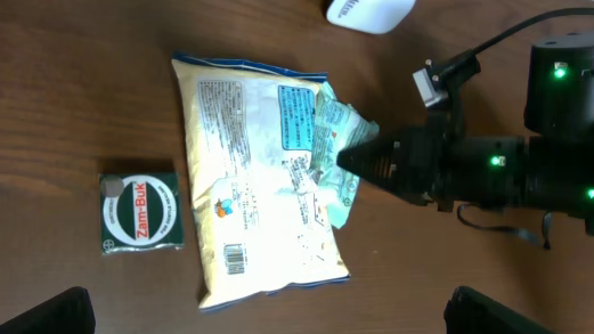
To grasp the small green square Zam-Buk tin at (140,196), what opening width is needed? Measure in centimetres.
Maybe 5.9 centimetres.
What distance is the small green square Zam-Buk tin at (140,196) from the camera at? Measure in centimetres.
The camera is 29.4 centimetres from the small green square Zam-Buk tin at (140,196).
